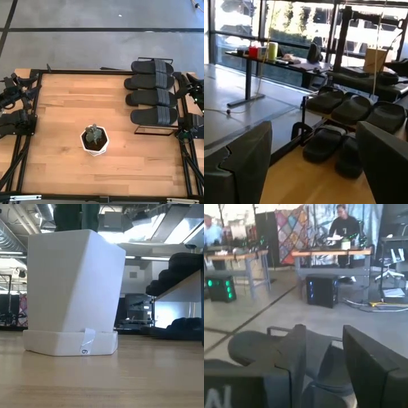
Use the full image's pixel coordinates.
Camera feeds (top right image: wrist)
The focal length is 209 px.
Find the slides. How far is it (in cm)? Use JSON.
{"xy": [371, 116], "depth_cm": 58.5}
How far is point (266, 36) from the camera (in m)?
4.394
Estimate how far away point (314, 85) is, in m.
3.295
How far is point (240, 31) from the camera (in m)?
4.757
